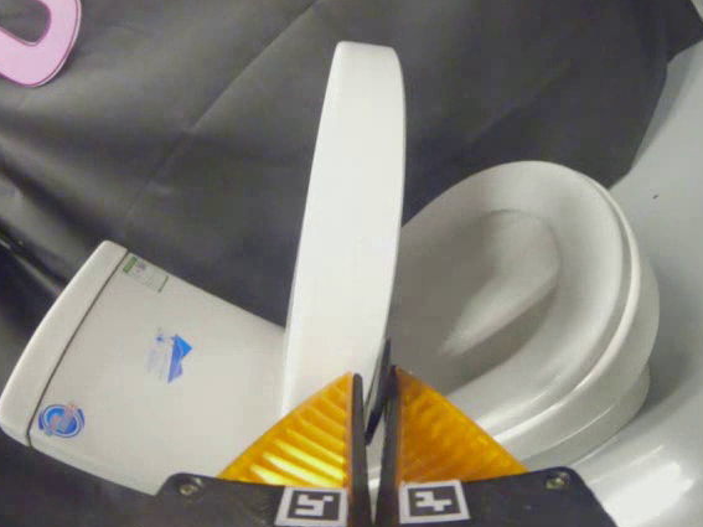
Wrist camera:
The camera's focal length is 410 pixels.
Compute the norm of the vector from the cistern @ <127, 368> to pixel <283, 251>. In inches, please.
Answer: 21.2 inches.
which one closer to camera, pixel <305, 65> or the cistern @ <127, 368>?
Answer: The cistern @ <127, 368>.
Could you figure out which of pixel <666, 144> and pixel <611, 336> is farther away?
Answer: Pixel <666, 144>.
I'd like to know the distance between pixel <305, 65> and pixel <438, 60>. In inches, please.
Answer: 8.8 inches.
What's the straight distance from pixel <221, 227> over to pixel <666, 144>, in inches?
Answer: 38.6 inches.
